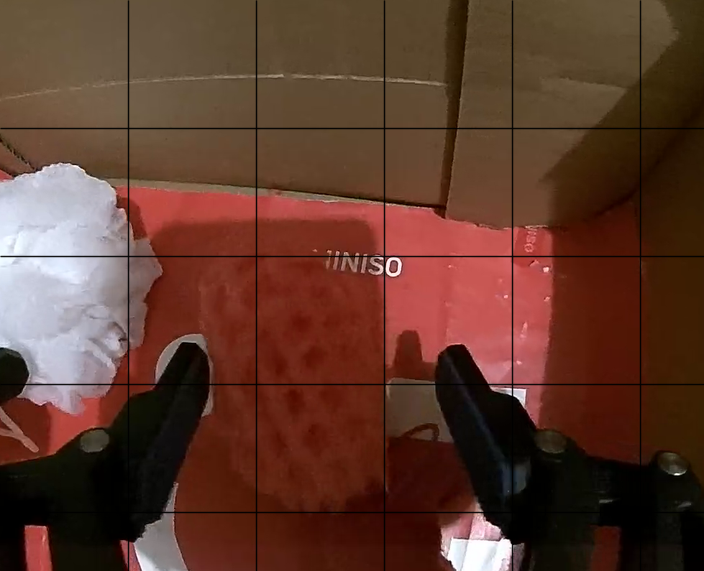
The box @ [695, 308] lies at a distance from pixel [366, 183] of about 116 millimeters.
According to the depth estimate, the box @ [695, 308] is 90 millimeters from the camera.
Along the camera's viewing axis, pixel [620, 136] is 103 millimeters out.
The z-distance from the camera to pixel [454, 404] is 107 millimeters.
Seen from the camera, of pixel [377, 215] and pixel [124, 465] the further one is pixel [377, 215].
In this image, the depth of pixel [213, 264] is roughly 170 millimeters.
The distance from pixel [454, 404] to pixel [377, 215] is 84 millimeters.
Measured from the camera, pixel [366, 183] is 156 millimeters away.
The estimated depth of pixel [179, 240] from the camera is 175 millimeters.
